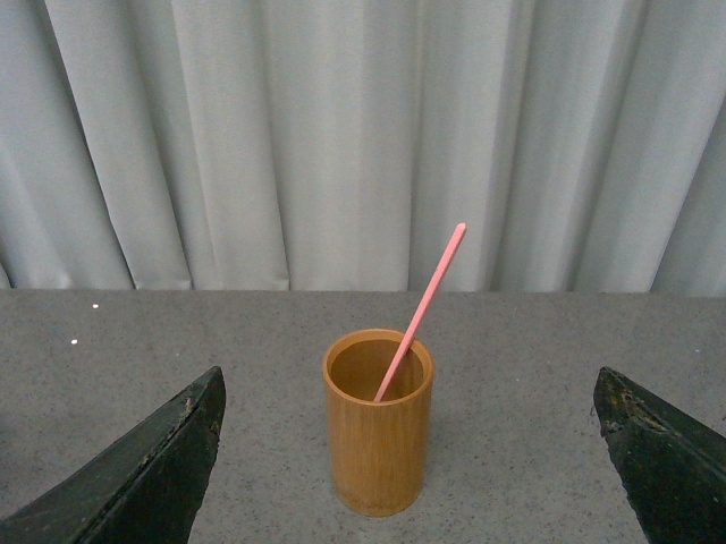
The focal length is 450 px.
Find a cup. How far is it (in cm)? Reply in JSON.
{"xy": [377, 439], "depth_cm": 30.9}
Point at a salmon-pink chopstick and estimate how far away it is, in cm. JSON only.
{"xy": [459, 231], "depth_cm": 32.5}
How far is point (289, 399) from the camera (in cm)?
46.5
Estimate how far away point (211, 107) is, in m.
0.50
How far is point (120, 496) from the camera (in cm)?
6.4
